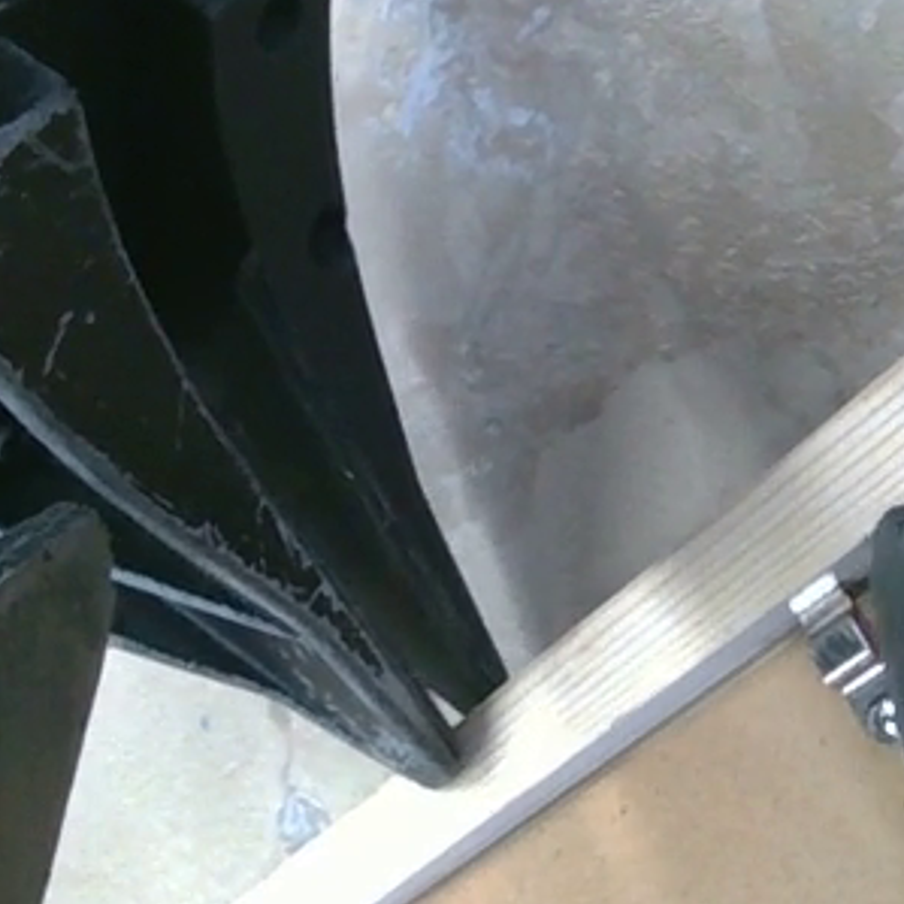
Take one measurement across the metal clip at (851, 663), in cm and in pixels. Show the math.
True size: about 2.2 cm
Edge pixels: (815, 581), (886, 742)
Size in the image = sqrt((886 - 815)^2 + (742 - 581)^2) = 176 px
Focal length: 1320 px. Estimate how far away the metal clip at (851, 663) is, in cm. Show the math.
Depth = focal length * true size / size in the image = 1320 * 2.2 / 176 = 16.5 cm
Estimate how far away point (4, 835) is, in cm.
11.8
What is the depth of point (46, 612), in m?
0.128
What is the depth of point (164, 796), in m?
0.291
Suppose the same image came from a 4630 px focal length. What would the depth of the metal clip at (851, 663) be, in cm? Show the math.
Depth = focal length * true size / size in the image = 4630 * 2.2 / 176 = 57.9 cm
